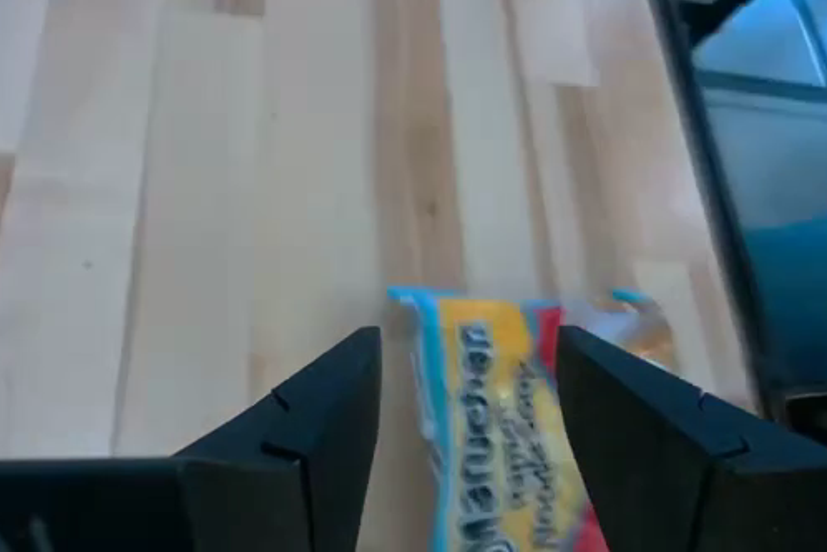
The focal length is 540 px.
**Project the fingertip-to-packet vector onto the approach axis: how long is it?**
0.043 m

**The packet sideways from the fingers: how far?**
right 0.020 m

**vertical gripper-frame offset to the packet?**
down 0.082 m

